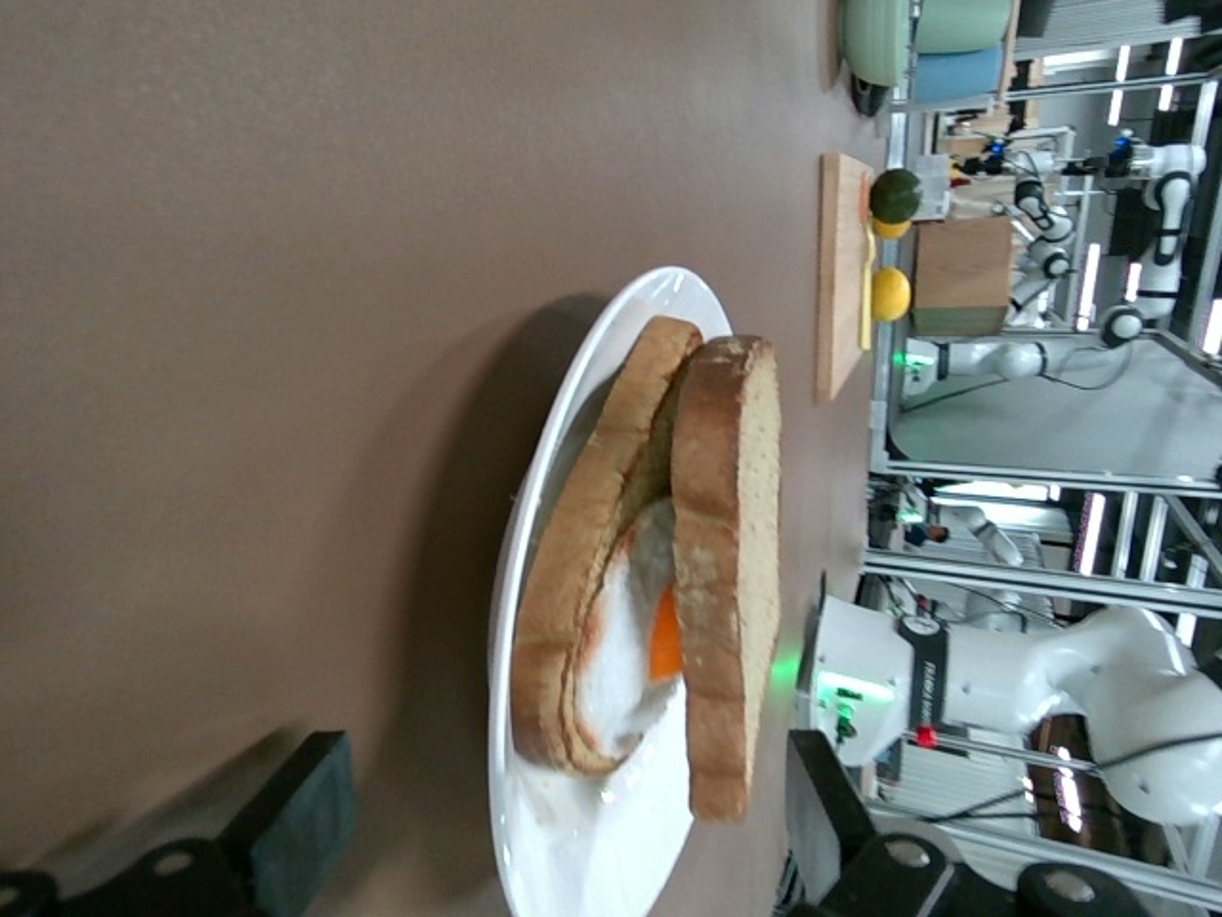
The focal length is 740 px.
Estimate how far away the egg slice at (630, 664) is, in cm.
22.9
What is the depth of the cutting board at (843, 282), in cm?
76.2
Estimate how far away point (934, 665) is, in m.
0.795
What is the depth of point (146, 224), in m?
0.112
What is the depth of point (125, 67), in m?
0.108
